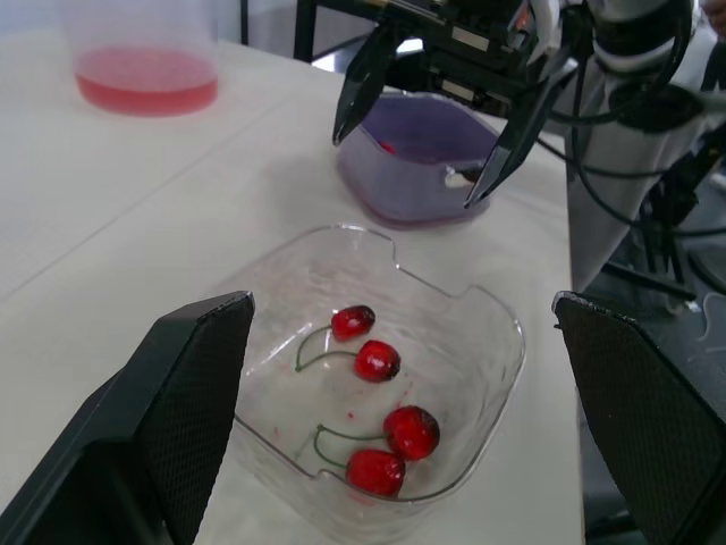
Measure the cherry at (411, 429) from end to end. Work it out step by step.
Real size ≈ 2.9 cm
Endpoints: (404, 406), (421, 458)
Apparent size = √((421 - 404)² + (458 - 406)²) = 55 px
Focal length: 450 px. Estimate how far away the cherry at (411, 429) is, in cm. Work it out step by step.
Distance = focal length × real size / apparent size = 450 × 2.9 / 55 = 23.7 cm
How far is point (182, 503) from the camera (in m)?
0.065
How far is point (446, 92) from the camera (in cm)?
26.5
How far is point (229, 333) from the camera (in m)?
0.085
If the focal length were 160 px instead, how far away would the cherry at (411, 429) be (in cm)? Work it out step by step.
Distance = focal length × real size / apparent size = 160 × 2.9 / 55 = 8.4 cm
